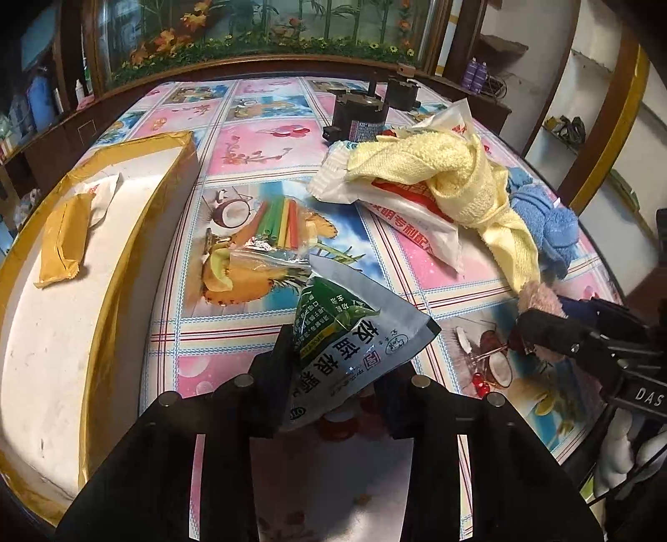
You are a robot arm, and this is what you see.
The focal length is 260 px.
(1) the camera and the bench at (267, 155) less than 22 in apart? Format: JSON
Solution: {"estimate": true}
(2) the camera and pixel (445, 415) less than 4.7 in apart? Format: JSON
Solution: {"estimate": true}
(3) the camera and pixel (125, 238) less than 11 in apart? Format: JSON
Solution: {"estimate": true}
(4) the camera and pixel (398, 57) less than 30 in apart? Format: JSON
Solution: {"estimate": false}
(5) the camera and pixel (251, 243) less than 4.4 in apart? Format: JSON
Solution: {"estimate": false}
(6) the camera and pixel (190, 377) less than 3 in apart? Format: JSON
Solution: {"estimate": false}
